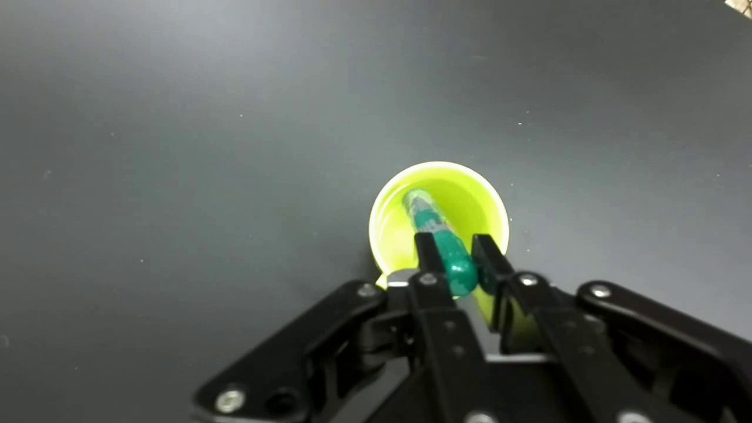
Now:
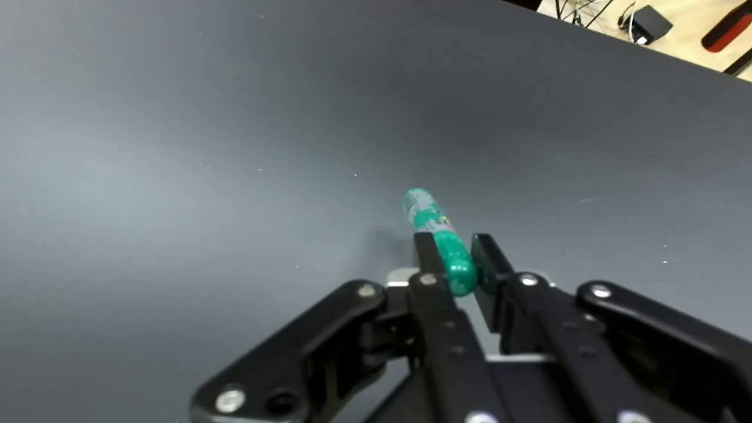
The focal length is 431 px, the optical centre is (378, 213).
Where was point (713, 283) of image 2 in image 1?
[552, 150]
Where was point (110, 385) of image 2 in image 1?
[85, 82]
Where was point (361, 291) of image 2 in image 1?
on the gripper
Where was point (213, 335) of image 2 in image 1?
[157, 72]
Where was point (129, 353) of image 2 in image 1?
[101, 67]
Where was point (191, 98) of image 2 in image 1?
out of view
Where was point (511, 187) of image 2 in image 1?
[419, 29]
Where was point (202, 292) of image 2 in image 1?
[157, 41]
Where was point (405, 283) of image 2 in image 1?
on the gripper
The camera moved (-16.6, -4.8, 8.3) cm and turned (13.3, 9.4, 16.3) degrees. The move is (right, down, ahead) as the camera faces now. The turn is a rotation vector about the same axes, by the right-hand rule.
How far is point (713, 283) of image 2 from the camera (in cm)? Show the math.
Match in image 1: (552, 150)
Lens distortion: small
With the camera's turn undone = (552, 150) rotated by (-13.3, -9.4, -16.3) degrees = (464, 216)
Disparity in x = 464 - 713 = -249 px
Pixels from centre = 464 - 378 = 86 px
Depth = (focal length · move right - pixels from centre · move ahead) / disparity = (431 · (-16.6) - 86 · 8.3) / (-249) = (-7154.6 - 713.8) / (-249) = -7868.4 / (-249) = 31.6 cm
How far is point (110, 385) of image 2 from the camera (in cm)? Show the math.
Match in image 1: (85, 82)
Lens distortion: small
With the camera's turn undone = (85, 82) rotated by (-13.3, -9.4, -16.3) degrees = (-38, 281)
Disparity in x = -38 - 110 = -148 px
Pixels from centre = -38 - 378 = -416 px
Depth = (focal length · move right - pixels from centre · move ahead) / disparity = (431 · (-16.6) - (-416) · 8.3) / (-148) = (-7154.6 - (-3452.8)) / (-148) = -3701.8 / (-148) = 25.0 cm
